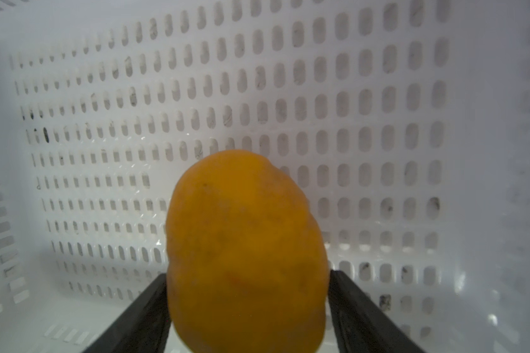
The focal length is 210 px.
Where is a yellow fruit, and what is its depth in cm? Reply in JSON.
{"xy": [247, 277], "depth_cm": 6.3}
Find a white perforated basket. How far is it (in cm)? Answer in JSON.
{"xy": [384, 82], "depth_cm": 9.8}
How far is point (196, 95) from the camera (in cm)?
12.0
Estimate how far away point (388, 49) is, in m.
0.10
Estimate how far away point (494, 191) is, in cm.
9.5
